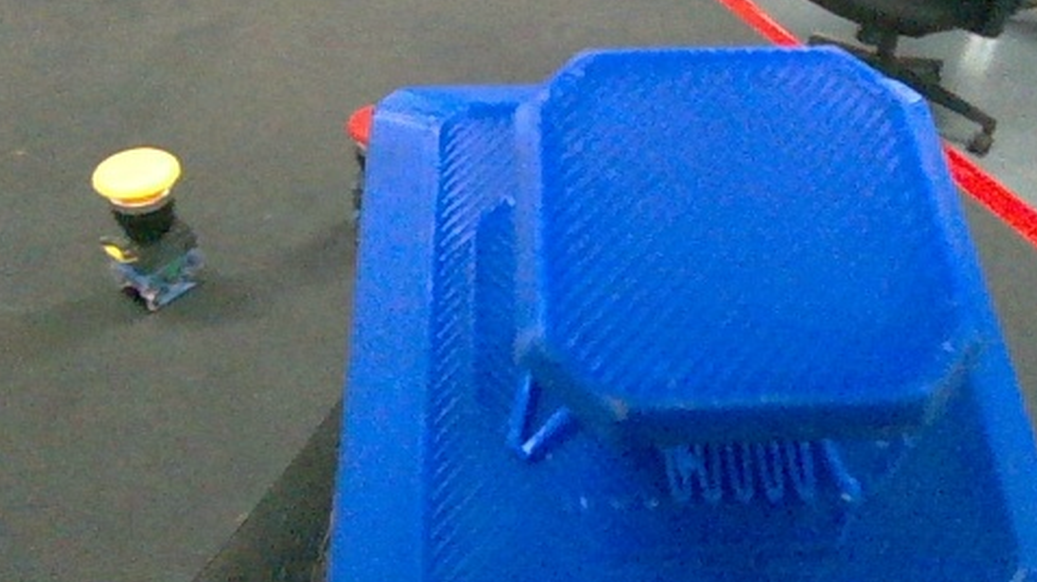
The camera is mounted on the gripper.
estimated width of the yellow-capped push button: 4 cm
